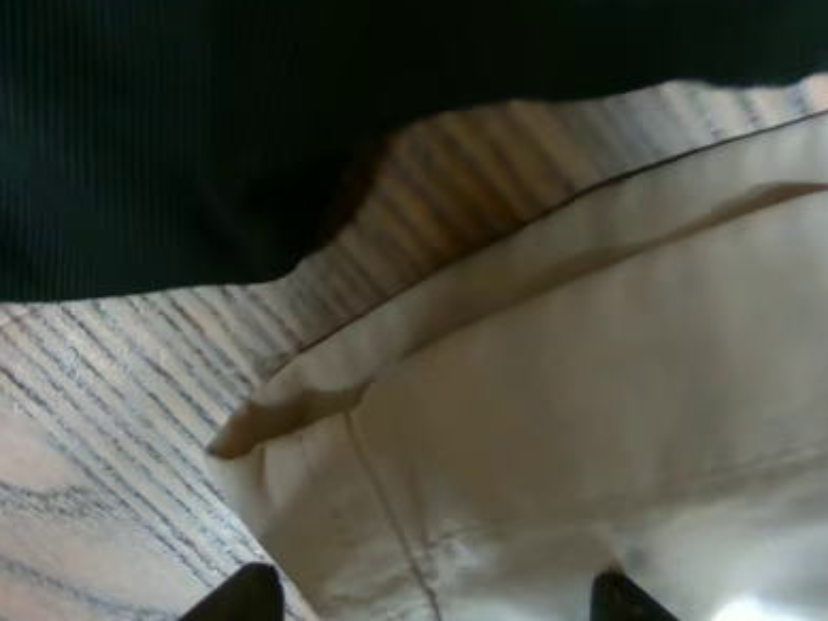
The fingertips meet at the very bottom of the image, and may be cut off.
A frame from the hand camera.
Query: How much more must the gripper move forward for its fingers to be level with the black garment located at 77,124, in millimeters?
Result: About 8 millimeters
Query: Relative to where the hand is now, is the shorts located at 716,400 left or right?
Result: Right
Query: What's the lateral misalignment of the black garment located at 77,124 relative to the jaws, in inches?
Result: 1.5 inches to the left
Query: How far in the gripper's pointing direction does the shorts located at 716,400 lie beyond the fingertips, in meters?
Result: About 0.008 meters
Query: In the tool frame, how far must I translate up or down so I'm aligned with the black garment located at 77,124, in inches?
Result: 2.5 inches up
